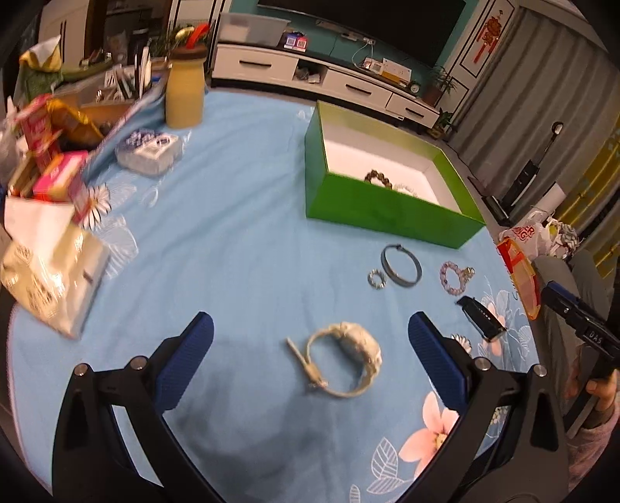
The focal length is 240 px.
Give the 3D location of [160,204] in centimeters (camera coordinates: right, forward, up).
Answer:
(-16.8, 22.7, 4.6)

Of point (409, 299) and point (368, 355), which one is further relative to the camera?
point (409, 299)

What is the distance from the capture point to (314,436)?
147 mm

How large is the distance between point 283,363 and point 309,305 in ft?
0.20

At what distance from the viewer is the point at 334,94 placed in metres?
1.63

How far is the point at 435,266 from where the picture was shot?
12.25 inches

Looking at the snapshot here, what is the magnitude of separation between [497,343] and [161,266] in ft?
1.51

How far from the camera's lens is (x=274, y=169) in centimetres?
31.7

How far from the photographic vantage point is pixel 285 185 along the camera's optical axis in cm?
30.4

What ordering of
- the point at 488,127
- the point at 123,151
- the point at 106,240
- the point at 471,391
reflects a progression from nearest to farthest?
the point at 471,391, the point at 106,240, the point at 123,151, the point at 488,127

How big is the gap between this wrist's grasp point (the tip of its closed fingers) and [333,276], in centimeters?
11.8

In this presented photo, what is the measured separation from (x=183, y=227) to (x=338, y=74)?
1.84m

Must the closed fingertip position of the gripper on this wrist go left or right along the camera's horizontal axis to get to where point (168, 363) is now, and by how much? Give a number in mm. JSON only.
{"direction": "left", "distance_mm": 48}

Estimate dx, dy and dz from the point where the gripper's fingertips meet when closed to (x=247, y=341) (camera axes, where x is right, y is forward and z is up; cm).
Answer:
(-5.2, 5.1, -4.5)

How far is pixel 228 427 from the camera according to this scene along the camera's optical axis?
0.13 metres

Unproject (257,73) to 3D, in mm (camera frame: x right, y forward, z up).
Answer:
(-380, 1379, 1258)

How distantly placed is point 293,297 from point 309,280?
0.085ft

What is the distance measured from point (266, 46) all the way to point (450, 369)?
73.97 inches

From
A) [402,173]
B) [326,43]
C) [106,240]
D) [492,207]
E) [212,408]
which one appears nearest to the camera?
[212,408]

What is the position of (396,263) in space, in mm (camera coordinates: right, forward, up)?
(110, 288, -23)

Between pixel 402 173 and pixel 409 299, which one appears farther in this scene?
pixel 402 173

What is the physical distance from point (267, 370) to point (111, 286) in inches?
6.36

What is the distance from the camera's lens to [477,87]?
171.8 cm

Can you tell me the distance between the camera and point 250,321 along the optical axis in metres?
0.19

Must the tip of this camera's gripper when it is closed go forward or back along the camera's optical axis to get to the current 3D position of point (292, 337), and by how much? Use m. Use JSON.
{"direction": "forward", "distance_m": 0.065}

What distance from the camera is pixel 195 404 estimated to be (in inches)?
5.36
